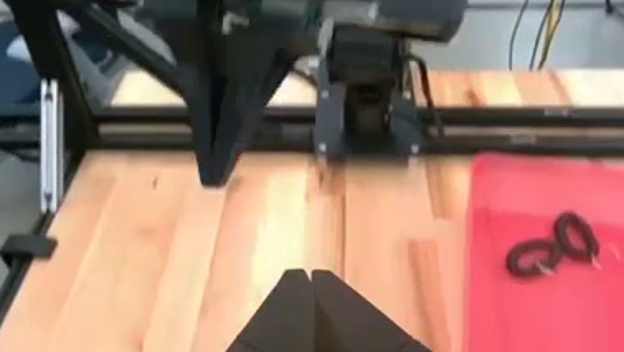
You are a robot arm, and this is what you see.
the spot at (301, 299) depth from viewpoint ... 8.8cm
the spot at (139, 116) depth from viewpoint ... 70.5cm
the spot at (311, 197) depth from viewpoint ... 61.8cm
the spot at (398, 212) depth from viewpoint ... 60.0cm
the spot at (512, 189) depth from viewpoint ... 59.5cm
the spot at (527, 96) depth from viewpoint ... 75.0cm
